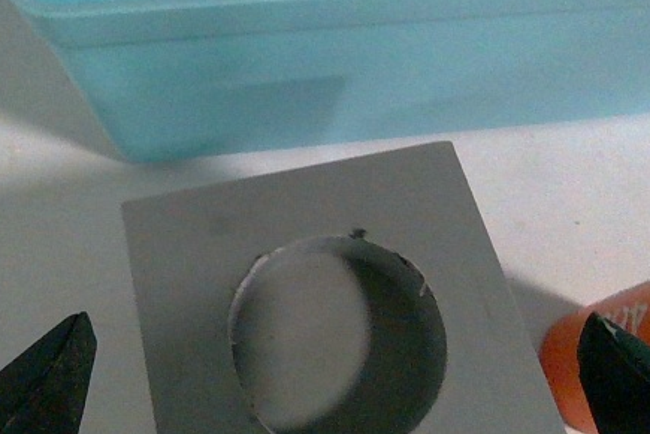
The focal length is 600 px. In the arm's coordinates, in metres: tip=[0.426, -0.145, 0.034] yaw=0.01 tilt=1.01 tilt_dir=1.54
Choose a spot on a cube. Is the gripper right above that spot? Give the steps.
Cube: pixel (339, 343)
Going straight down, the gripper lands at: (292, 370)
Error right in the picture ≈ 0.012 m
Error up in the picture ≈ 0.007 m
Picture right, in the arm's axes = (cos(yaw), sin(yaw)) = (cos(0.01), sin(0.01)) = (1.000, 0.010)
Picture up, in the arm's axes = (-sin(yaw), cos(yaw)) = (-0.010, 1.000)
Move = error right × picture right + error up × picture up = 0.012 × (1.000, 0.010) + 0.007 × (-0.010, 1.000) = (0.012, 0.007) m
Target = tip + move = (0.426, -0.145) + (0.012, 0.007) = (0.438, -0.138) m
Distance to move = √(0.012² + 0.007²) = 0.014 m
Lined up (within 0.02 m)? 0.014 < 0.02, so yes
